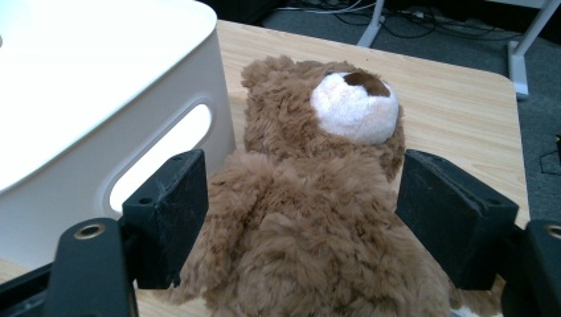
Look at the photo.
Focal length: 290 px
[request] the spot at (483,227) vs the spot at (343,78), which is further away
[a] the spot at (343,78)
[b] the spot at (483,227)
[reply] [a]
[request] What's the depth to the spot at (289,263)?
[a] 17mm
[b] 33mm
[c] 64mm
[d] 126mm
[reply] [d]
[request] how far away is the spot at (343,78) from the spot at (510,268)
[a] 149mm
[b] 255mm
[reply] [a]
